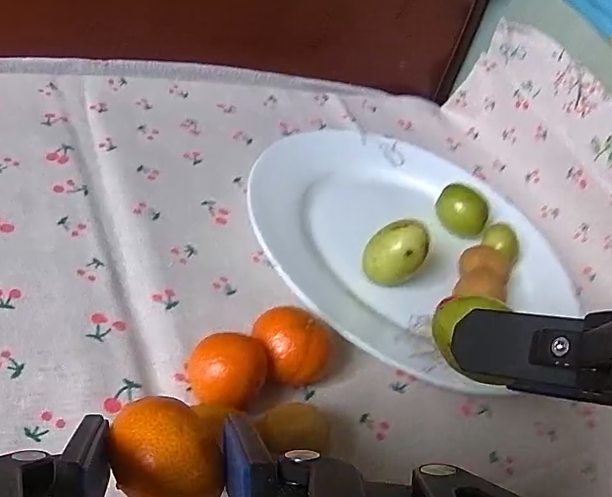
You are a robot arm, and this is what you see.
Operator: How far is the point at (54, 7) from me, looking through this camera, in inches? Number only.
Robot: 13.2
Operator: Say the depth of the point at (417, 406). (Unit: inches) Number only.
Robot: 10.4
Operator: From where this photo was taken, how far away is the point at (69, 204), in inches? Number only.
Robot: 11.1
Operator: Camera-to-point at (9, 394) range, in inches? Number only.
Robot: 7.7
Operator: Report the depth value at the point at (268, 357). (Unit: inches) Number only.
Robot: 9.2
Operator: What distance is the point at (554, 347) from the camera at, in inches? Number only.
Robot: 5.9
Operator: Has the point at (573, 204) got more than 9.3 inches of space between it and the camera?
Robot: Yes.
